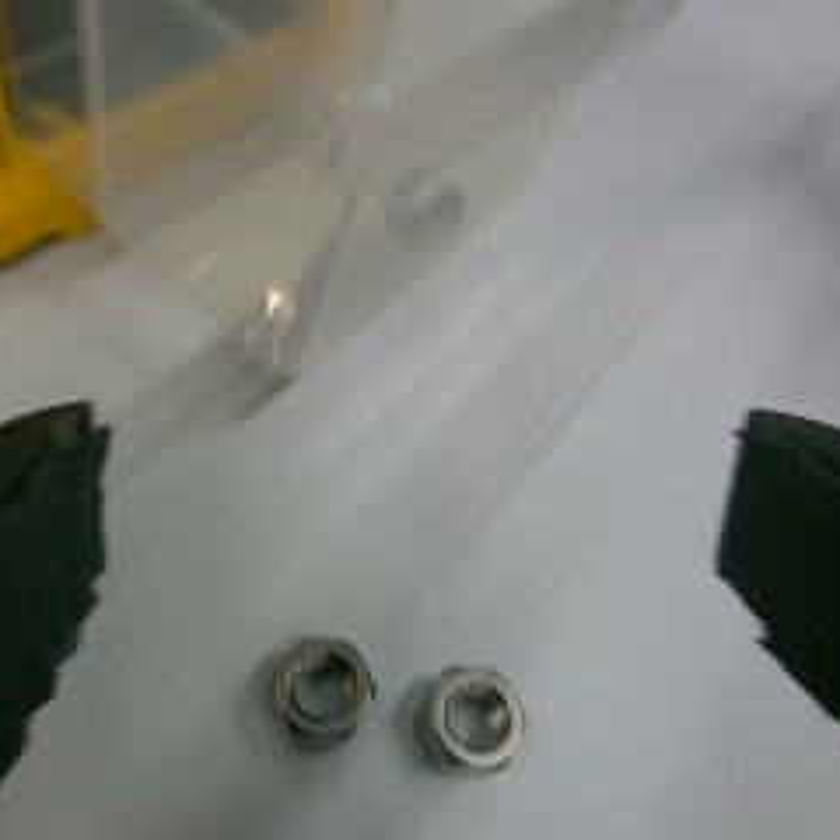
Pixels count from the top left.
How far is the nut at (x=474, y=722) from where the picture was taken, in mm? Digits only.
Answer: 172
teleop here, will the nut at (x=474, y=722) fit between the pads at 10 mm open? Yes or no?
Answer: No
